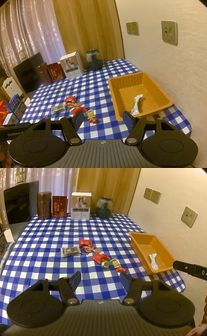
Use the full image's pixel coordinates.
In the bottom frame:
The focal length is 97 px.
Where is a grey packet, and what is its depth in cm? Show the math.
Position in the image: (70, 251)
Endpoints: (60, 252), (80, 249)
Span in the image = √((80 − 60)² + (252 − 249)²) = 20 px
True span ≈ 8.7 cm
Depth = focal length × true span / span in the image = 97 × 8.7 / 20 = 42.2 cm
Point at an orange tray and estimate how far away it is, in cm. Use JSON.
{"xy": [167, 252], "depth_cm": 44.6}
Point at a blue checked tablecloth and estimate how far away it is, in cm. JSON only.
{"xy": [51, 235], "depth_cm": 47.8}
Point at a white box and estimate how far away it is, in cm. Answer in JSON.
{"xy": [81, 206], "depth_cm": 59.6}
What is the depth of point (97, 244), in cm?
48.2
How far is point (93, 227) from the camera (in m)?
0.603
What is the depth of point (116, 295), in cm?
29.7
